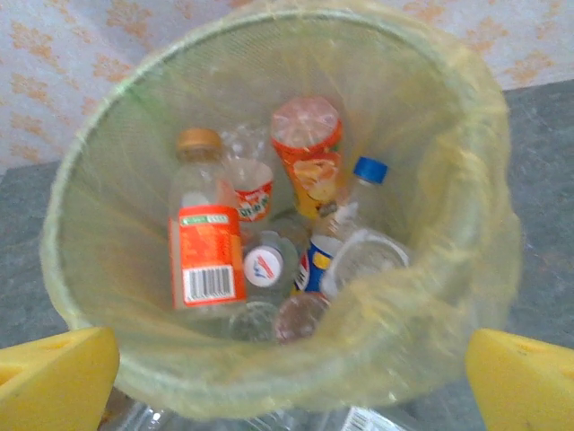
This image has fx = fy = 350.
To push the blue-capped bottle near x=349, y=220 toward the gripper, which side of it should your hand go on, right or left, as seen from the camera?
Answer:
right
Using column numbers that increase to the right, is the column of the orange-labelled bottle near x=207, y=247 the smaller number compared with the blue-capped bottle near x=349, y=220?
Answer:
yes
